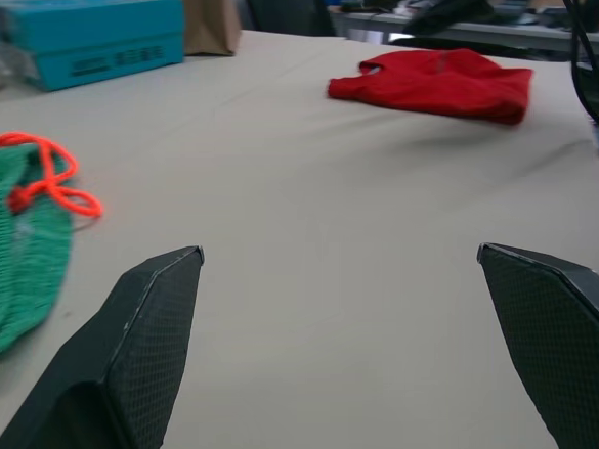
quick q: pixel <9, 151> under 10 centimetres from the cam?
Answer: no
quick q: pixel <567, 362> under 4.2 centimetres from the cam?
Answer: no
quick q: pixel <379, 153> under 10 centimetres from the cam?
Answer: no
quick q: pixel <151, 397> under 5 centimetres from the cam?
Answer: no
quick q: pixel <555, 330> under 5.1 centimetres from the cam?
Answer: no
quick q: pixel <178, 287> under 5.6 centimetres from the cam?
Answer: no
